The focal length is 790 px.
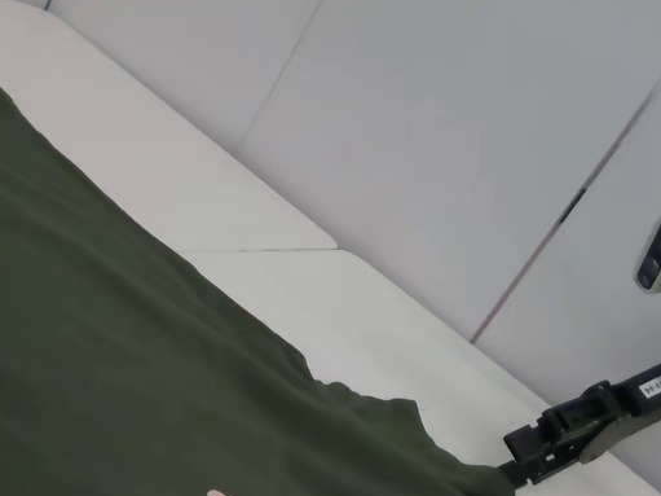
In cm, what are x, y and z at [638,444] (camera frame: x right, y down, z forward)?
(30.0, 19.2, 79.3)

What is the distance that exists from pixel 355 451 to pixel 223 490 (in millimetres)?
111

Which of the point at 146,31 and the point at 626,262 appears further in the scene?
the point at 146,31

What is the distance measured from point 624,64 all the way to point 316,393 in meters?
0.48

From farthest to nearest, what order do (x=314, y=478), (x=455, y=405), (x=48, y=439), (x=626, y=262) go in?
(x=626, y=262), (x=455, y=405), (x=314, y=478), (x=48, y=439)

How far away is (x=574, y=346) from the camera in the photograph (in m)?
0.82

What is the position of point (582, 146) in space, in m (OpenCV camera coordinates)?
(0.252, -0.101, 0.809)

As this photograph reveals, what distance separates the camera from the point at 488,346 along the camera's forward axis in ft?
2.81

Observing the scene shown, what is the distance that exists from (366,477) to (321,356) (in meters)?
0.15

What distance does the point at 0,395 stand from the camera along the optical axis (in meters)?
0.37

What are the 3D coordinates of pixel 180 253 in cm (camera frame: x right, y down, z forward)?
(-12.3, 0.4, 64.0)

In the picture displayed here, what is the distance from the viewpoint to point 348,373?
62.0cm

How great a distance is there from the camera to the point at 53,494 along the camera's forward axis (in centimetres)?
33.8

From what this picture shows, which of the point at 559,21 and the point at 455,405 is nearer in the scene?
the point at 455,405

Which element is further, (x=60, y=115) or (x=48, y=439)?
(x=60, y=115)

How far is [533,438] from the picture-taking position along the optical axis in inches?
22.64

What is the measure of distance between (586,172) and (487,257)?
0.13m

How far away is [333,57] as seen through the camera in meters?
0.93

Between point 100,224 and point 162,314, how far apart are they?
0.12 m

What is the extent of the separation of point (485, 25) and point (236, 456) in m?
0.58

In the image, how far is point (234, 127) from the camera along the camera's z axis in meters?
1.00

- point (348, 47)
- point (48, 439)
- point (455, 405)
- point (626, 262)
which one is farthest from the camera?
point (348, 47)

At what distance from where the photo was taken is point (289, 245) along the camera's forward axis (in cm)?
81.9
